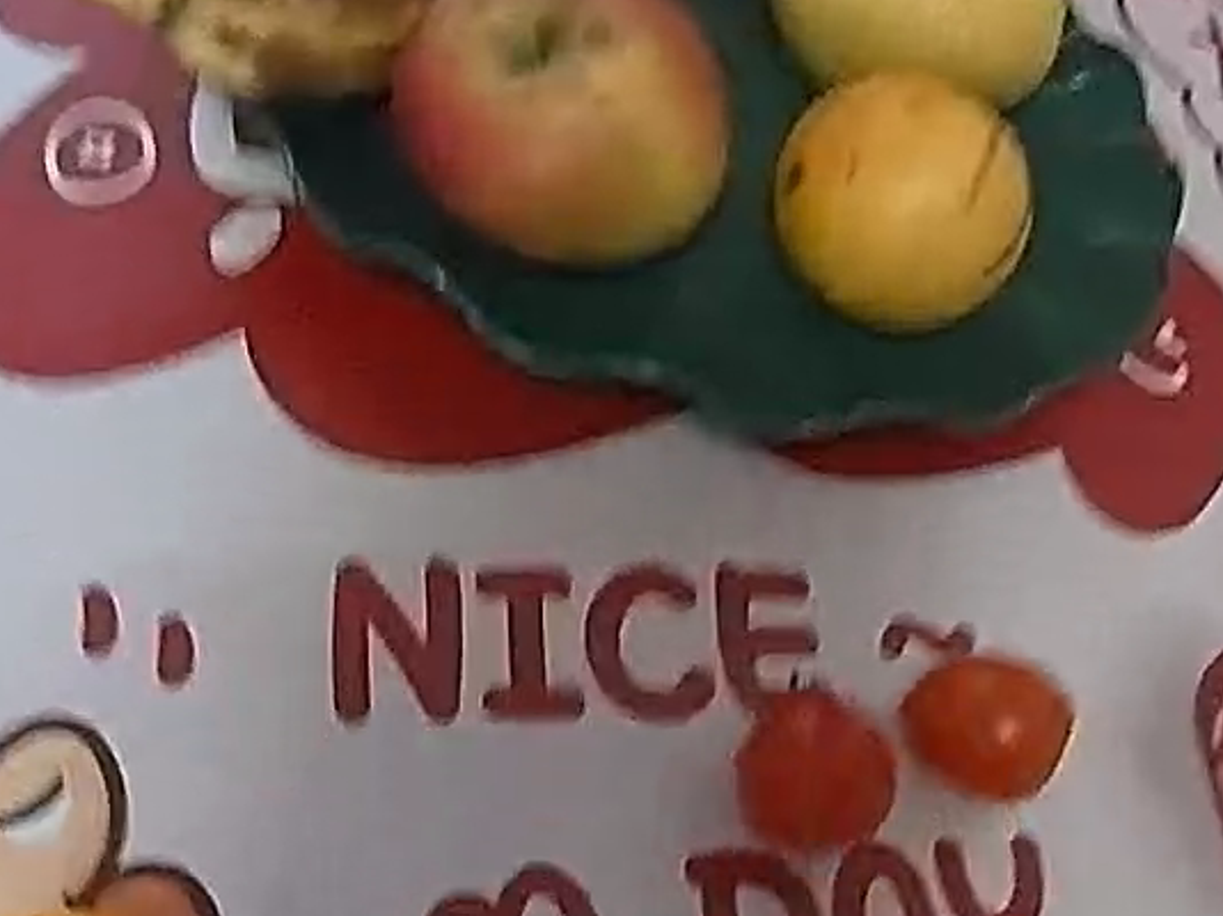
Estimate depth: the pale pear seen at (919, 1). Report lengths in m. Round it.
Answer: Seen from the camera, the pale pear seen at (919, 1) lies at a depth of 0.29 m.
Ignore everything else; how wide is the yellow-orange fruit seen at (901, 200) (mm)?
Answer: Width-wise, the yellow-orange fruit seen at (901, 200) comes in at 53 mm.
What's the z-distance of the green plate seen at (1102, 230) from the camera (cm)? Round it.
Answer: The green plate seen at (1102, 230) appears at a camera distance of 31 cm.
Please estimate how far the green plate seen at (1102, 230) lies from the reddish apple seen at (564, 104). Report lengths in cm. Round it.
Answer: The straight-line distance between the green plate seen at (1102, 230) and the reddish apple seen at (564, 104) is 15 cm.
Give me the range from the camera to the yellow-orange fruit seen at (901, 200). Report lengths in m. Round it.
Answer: Looking through the camera, the yellow-orange fruit seen at (901, 200) is about 0.26 m away.
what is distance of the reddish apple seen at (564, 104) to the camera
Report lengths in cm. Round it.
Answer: The reddish apple seen at (564, 104) lies at roughly 24 cm from the camera.
